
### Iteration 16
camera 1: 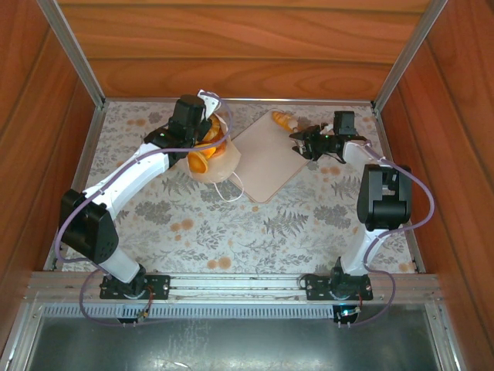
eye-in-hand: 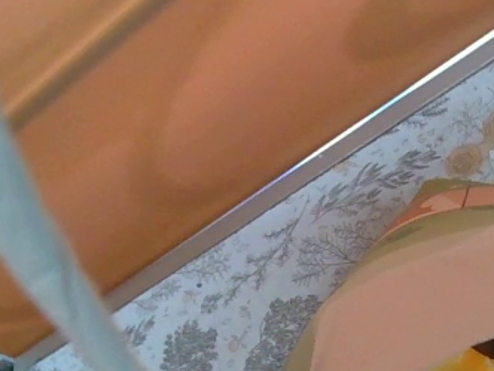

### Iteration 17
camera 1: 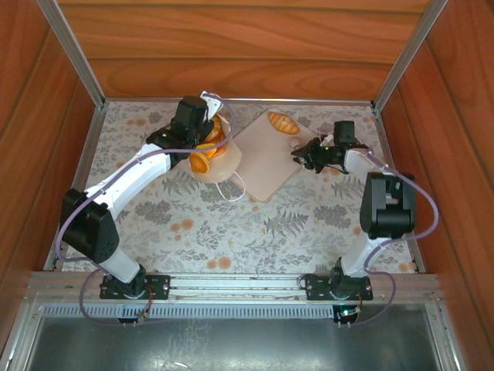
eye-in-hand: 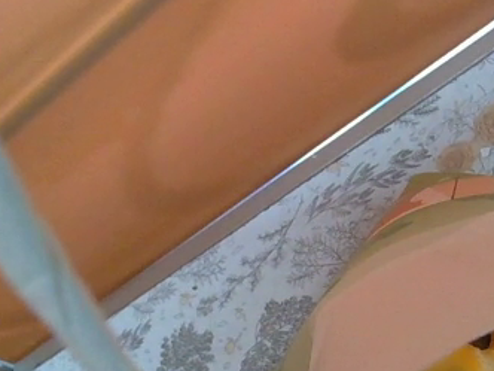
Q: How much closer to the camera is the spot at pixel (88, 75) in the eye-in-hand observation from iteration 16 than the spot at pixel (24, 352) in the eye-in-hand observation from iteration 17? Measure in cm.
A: 20.4 cm
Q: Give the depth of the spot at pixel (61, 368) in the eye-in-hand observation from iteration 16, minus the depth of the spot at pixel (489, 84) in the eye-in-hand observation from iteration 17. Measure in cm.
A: 13.3 cm
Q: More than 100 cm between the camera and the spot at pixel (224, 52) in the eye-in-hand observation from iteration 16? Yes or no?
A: no
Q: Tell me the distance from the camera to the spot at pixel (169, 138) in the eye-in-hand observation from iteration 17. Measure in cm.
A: 48.2 cm
